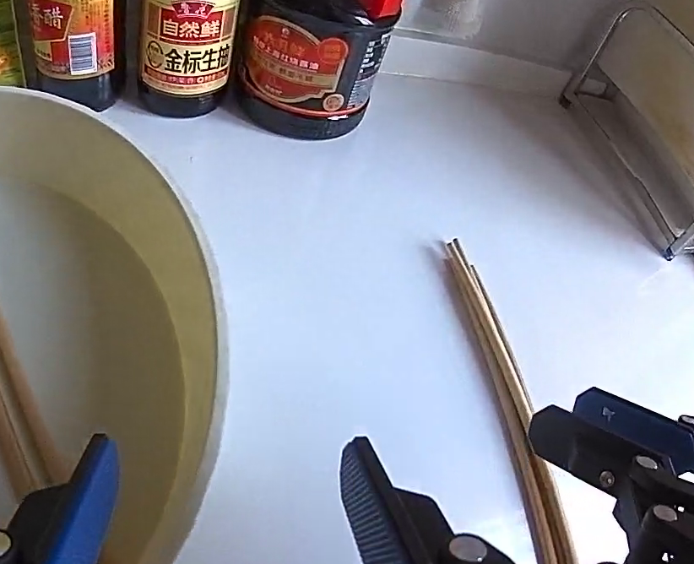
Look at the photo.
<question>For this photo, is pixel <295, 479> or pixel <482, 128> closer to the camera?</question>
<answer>pixel <295, 479></answer>
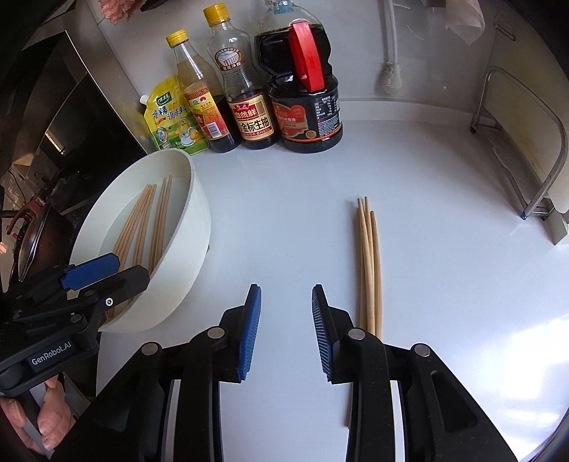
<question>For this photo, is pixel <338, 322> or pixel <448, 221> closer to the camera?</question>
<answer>pixel <338, 322></answer>
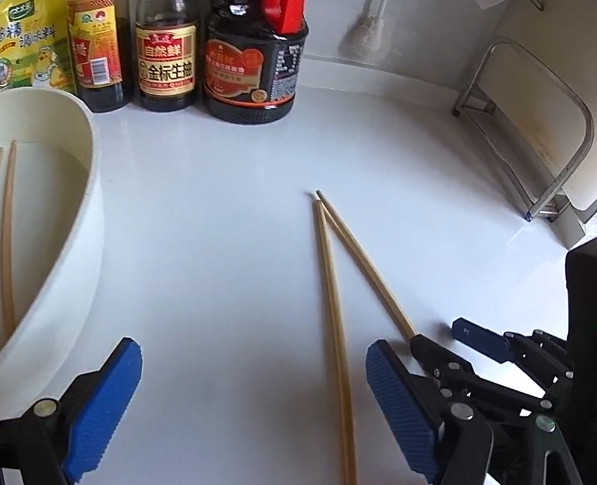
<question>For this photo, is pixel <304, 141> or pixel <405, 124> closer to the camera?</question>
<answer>pixel <304, 141></answer>
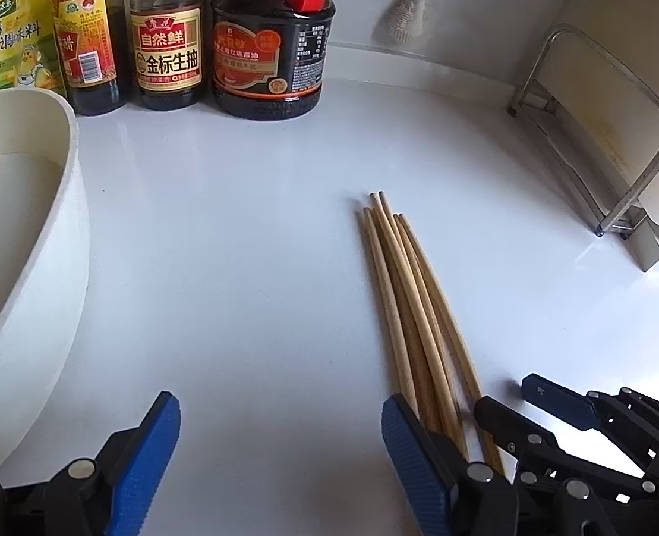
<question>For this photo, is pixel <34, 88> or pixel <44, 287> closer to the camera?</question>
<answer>pixel <44, 287></answer>
